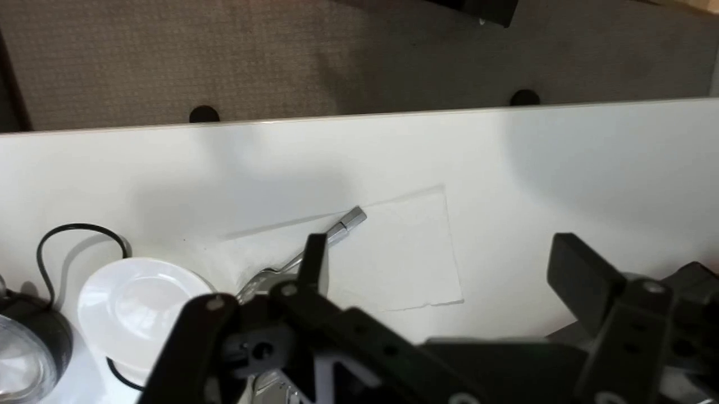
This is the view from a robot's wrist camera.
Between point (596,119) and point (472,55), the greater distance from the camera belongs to point (472,55).
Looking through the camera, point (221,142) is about 46.9 cm away.
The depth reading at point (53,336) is 50.5 cm.
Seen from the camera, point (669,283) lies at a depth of 52.0 cm.
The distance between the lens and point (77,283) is 52.6 cm.
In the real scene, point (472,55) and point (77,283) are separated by 110.9 cm, point to point.
